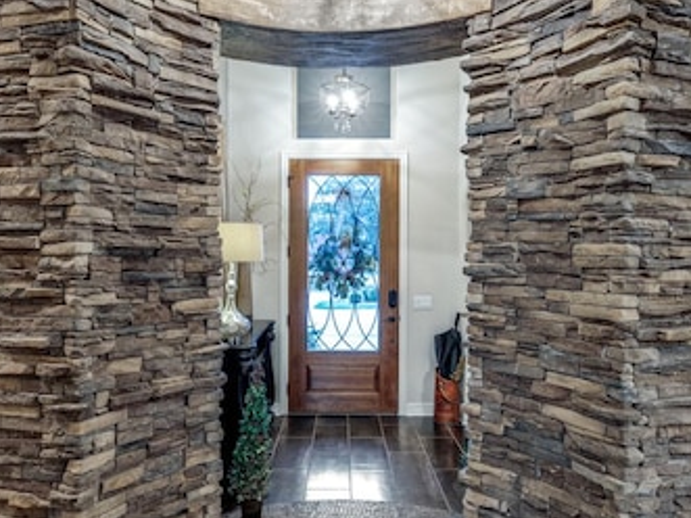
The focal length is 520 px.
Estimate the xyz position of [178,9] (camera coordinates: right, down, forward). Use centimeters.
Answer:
(-68, -100, 208)

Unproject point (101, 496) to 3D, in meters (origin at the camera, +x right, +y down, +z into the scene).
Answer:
(-0.90, 0.87, 1.87)

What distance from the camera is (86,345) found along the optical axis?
5.95 ft

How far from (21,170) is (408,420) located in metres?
3.54

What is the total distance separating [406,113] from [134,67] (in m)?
2.94

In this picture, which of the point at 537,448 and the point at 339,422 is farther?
the point at 339,422

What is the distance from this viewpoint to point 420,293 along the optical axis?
455 centimetres

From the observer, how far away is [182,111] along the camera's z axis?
6.92 ft

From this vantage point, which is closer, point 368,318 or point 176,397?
point 176,397

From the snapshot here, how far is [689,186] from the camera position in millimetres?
1855

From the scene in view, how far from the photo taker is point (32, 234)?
1808 millimetres

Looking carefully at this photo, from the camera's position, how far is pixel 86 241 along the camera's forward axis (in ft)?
5.90

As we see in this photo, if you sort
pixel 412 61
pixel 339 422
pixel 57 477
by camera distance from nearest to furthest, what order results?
1. pixel 57 477
2. pixel 412 61
3. pixel 339 422

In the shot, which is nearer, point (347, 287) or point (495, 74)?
point (495, 74)

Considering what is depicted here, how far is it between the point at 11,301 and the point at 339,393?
3098mm

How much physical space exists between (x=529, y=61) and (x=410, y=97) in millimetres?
2540

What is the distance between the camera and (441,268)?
4571 mm

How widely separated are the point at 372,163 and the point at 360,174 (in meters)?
0.14

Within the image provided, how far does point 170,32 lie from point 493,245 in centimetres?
158

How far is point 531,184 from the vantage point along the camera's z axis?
2038 mm

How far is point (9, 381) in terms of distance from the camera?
72.0 inches

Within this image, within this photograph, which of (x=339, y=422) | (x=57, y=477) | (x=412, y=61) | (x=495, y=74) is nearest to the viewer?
(x=57, y=477)

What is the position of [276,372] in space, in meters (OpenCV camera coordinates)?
(-0.61, 1.00, 4.49)
